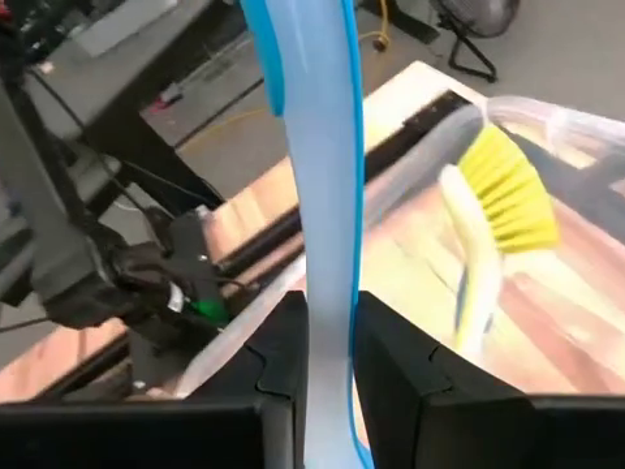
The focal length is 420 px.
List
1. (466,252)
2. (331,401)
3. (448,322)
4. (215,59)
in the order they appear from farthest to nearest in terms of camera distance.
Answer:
(215,59), (448,322), (466,252), (331,401)

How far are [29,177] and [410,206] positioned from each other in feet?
1.142

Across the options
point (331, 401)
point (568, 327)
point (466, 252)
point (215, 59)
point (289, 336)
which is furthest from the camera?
point (215, 59)

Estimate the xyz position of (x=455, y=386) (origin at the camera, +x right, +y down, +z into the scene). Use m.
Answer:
(0.020, 0.022, 0.061)

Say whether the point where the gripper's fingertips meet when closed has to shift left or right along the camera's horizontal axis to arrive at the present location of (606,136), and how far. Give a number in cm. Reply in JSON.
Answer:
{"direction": "right", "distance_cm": 12.8}

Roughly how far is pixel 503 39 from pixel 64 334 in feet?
6.186

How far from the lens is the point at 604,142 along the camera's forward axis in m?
0.198

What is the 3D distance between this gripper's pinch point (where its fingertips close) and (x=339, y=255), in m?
0.020

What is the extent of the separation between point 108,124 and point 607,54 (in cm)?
161.6

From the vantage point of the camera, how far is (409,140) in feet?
1.454

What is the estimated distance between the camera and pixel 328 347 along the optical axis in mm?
101

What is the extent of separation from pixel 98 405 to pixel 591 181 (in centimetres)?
36.2

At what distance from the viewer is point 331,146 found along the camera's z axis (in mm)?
86

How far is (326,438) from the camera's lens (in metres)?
0.113

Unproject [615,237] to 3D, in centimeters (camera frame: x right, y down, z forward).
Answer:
(21.4, 0.2, 30.7)

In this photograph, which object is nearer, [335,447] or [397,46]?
[335,447]

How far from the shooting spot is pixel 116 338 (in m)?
0.487

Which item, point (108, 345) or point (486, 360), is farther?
point (108, 345)

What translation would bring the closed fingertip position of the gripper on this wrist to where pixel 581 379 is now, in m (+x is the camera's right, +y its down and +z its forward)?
(0.164, 0.073, 0.163)

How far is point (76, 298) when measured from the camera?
1.117 ft

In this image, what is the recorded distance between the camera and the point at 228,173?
214.3 centimetres

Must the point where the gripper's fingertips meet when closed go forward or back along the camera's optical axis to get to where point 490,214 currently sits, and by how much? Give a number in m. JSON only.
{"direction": "forward", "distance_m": 0.107}

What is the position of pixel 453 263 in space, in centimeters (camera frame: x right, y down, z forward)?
(11.8, 2.5, 36.1)

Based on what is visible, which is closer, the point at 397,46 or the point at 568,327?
the point at 568,327

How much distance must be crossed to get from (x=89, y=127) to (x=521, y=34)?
1.729 meters

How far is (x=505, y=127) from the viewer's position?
0.231 metres

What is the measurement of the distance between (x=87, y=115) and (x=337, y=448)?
68.4 cm
